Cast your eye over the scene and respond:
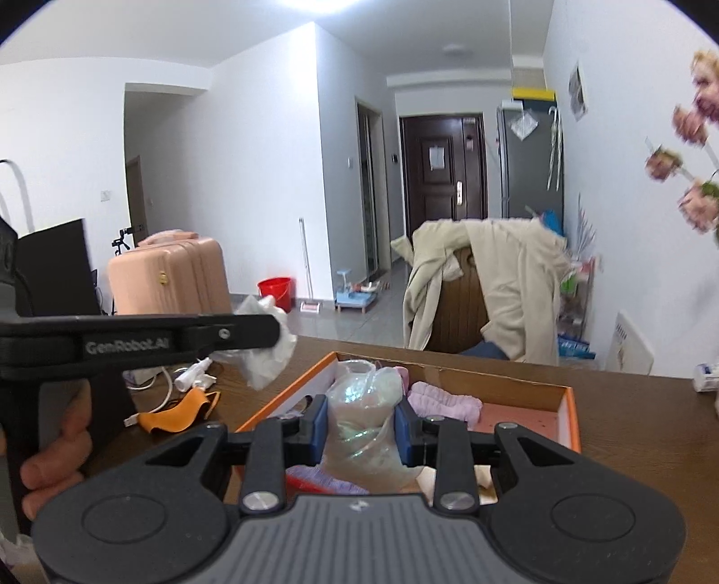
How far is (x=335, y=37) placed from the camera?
7.602 feet

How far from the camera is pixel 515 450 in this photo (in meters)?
0.073

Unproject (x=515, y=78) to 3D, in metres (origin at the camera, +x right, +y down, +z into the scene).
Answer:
(1.596, -2.552, 2.484)

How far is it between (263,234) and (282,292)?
0.601 metres

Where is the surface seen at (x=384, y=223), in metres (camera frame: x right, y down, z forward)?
(0.278, -1.224, 3.937)

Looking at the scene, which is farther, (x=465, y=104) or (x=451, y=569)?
(x=465, y=104)

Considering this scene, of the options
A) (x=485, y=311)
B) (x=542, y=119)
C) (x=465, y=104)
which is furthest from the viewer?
(x=465, y=104)

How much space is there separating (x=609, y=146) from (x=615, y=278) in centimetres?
62.9

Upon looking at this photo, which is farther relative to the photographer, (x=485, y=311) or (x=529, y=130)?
(x=529, y=130)

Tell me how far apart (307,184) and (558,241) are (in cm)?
225.2

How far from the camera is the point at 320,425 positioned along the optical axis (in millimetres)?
108

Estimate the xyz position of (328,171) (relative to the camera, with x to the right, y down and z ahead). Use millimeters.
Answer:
(-281, -1294, 2608)

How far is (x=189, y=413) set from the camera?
43.0 cm

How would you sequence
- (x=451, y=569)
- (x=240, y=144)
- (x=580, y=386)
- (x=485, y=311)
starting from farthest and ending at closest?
(x=240, y=144), (x=485, y=311), (x=580, y=386), (x=451, y=569)

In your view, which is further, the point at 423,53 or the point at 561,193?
the point at 423,53

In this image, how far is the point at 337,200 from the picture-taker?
283.3 centimetres

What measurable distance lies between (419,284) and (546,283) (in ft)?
1.297

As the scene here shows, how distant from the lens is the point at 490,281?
3.167 feet

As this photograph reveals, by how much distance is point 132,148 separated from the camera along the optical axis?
10.636 feet

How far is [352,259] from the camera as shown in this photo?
3.238m

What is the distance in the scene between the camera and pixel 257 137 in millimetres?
2599

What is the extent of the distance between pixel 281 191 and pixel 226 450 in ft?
9.776

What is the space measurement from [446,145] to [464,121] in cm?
42.9
